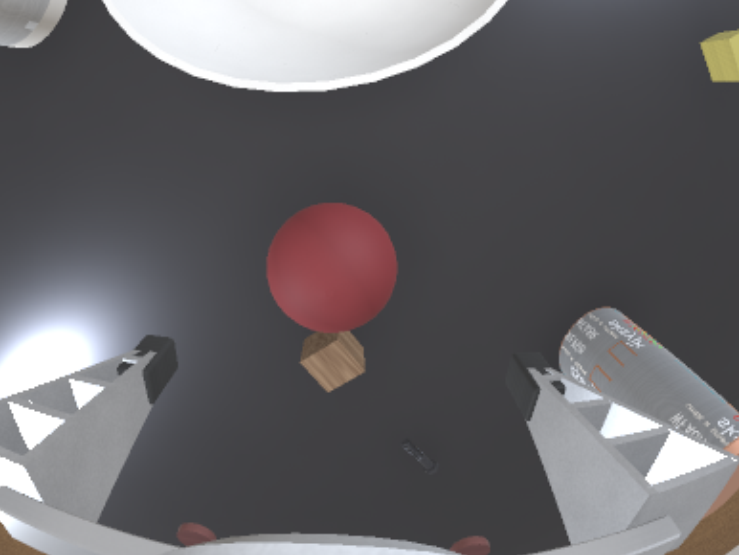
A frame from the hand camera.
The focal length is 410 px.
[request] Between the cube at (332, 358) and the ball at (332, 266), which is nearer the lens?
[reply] the ball
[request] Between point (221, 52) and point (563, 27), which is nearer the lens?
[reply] point (221, 52)
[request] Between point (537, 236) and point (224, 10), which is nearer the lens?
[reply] point (224, 10)
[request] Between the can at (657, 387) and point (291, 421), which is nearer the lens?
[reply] the can at (657, 387)
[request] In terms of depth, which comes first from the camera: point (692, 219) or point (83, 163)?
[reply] point (83, 163)
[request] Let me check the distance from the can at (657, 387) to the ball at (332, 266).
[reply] 6.2 in
